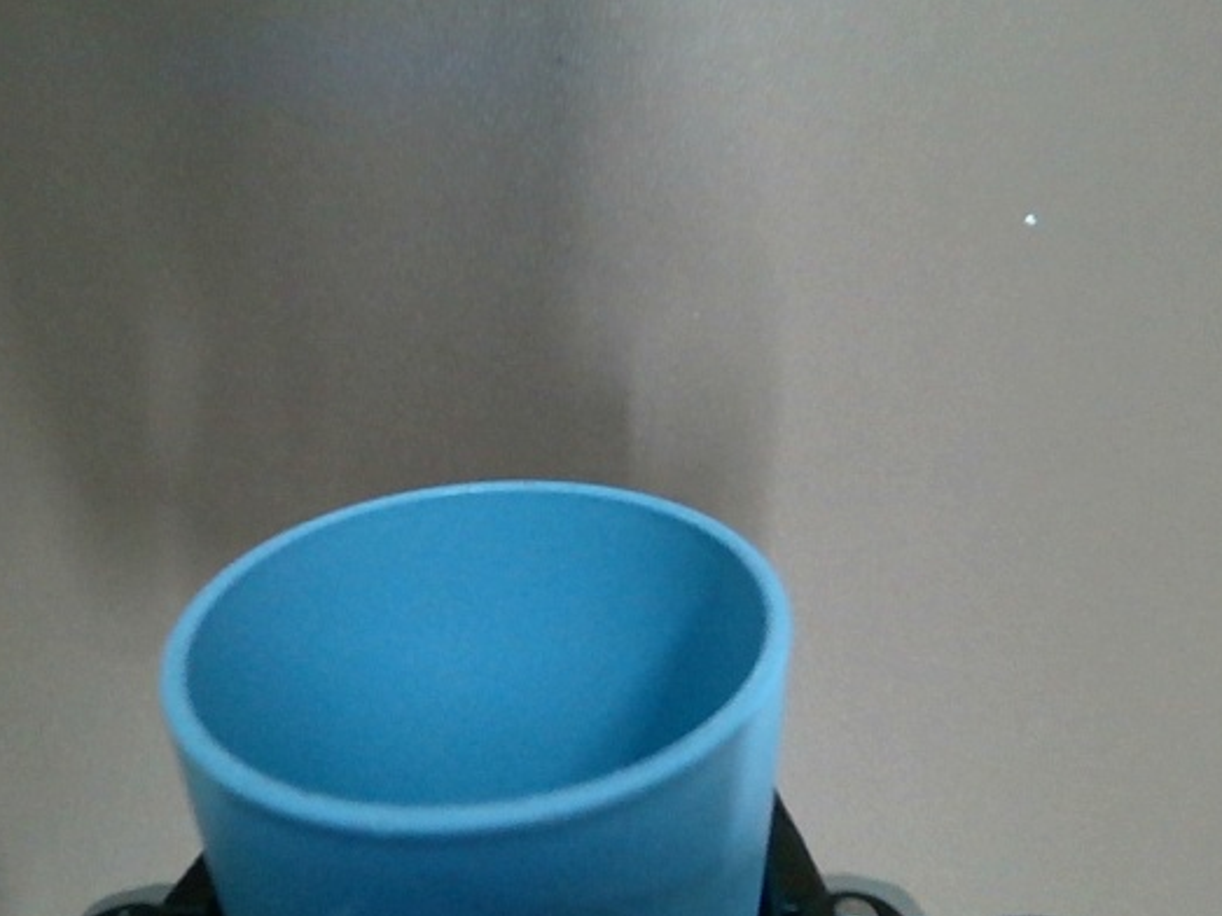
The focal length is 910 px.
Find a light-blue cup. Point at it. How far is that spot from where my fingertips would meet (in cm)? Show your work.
Where the fingertips would meet: at (516, 816), depth ≈ 16.4 cm
Light-blue cup: at (473, 716), depth ≈ 15.3 cm
Forward = object depth - fingertip depth = 15.3 - 16.4 = -1.1 cm
Right of the fingertips ≈ -0.7 cm
Down from the fingertips ≈ -2.1 cm
Straight-line distance = √(forward² + right² + down²) = √((-1.1)² + (-0.7)² + (-2.1)²) = 2.5 cm
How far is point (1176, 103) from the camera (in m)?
0.188
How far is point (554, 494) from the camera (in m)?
0.147
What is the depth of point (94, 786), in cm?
18.3
